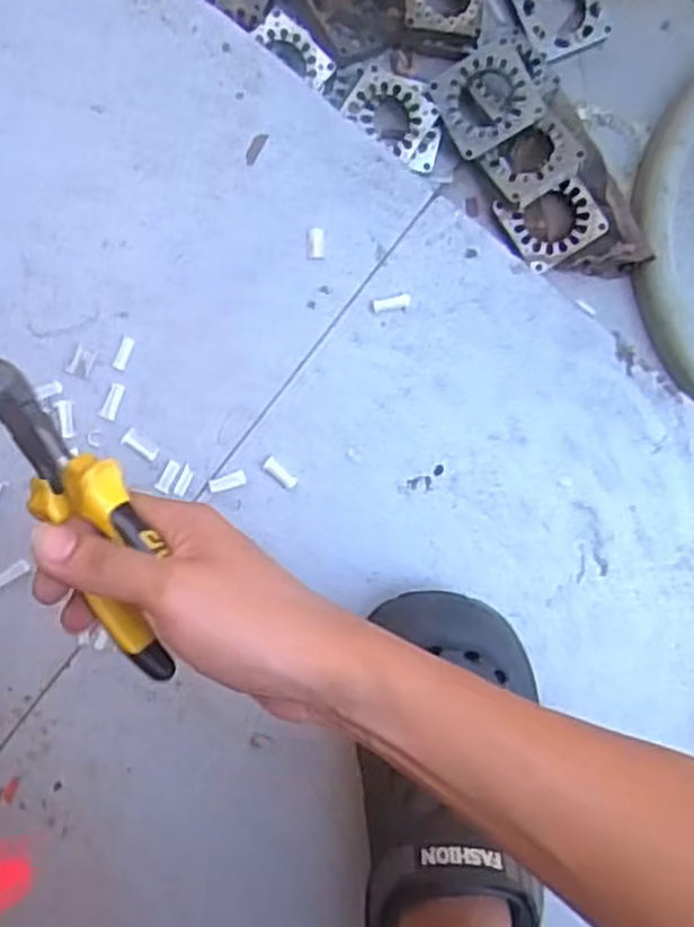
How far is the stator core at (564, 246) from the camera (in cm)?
70.9
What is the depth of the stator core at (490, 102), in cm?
68.6
